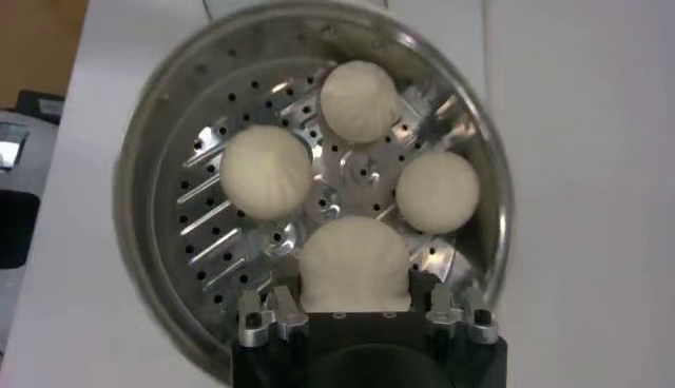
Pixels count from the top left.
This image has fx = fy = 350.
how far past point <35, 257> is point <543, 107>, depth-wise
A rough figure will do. About 13 cm.
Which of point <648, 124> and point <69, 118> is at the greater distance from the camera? Point <648, 124>.
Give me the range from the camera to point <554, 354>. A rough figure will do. About 42 cm.
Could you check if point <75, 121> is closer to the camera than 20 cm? No.
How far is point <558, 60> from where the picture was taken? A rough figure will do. About 50 cm.
